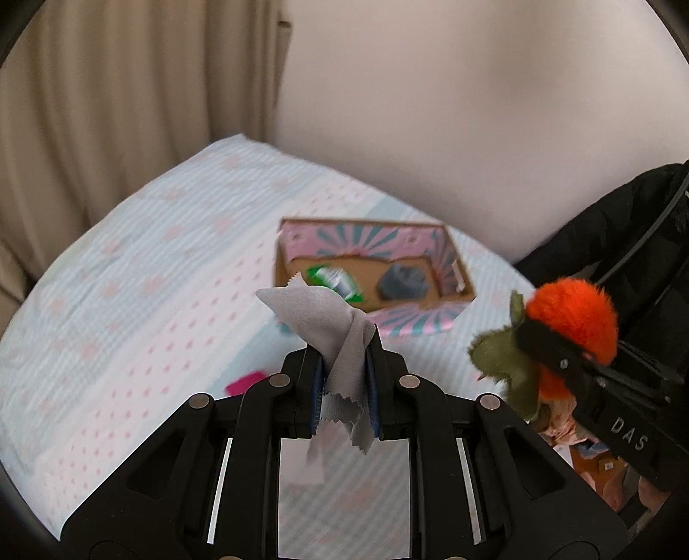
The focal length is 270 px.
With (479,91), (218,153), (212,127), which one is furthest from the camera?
(212,127)

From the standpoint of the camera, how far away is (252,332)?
1.383 feet

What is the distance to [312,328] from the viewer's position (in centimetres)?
11.1

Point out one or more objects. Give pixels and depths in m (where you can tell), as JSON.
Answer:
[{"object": "green-and-white packet", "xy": [336, 282]}, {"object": "grey cloth", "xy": [319, 319], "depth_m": 0.115}, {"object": "bed", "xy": [129, 267], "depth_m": 0.438}]

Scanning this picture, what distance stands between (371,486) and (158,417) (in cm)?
34.9

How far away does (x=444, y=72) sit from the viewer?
19.72 inches

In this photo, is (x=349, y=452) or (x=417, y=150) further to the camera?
(x=417, y=150)

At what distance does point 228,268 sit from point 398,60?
66.9 centimetres

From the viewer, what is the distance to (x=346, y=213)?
625mm

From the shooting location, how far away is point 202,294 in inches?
17.49

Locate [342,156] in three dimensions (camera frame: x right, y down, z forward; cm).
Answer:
(-0.6, -38.4, 85.7)

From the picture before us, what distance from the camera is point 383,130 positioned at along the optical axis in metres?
0.71

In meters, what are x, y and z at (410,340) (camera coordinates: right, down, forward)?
(0.117, 0.127, 0.450)

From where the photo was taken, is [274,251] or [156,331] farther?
[274,251]

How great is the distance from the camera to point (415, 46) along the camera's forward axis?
484mm

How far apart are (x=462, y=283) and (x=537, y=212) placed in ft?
1.40

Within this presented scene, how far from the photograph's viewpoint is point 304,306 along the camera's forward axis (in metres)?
0.12

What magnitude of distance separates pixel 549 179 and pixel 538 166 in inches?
1.86
